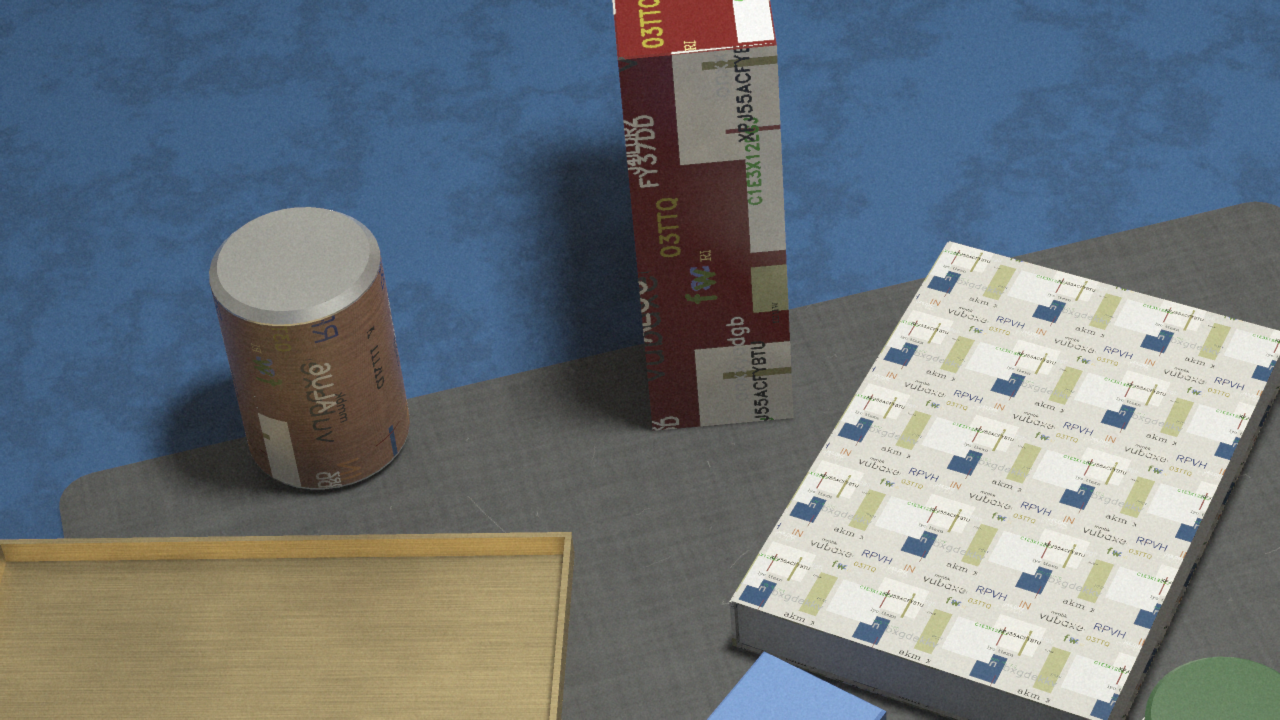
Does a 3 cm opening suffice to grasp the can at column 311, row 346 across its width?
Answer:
Nope
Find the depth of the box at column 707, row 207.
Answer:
119.3 cm
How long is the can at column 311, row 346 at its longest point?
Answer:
12.6 cm
